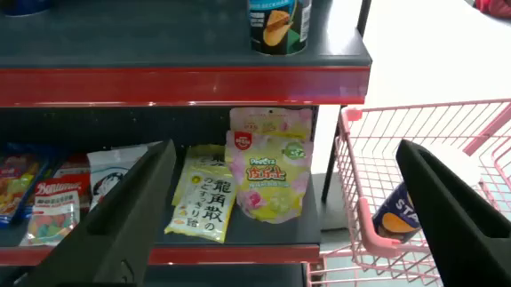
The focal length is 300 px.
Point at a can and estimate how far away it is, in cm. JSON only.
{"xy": [279, 17], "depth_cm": 29.1}
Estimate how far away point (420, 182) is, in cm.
10.7
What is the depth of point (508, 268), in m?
0.068
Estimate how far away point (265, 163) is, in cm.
58.3
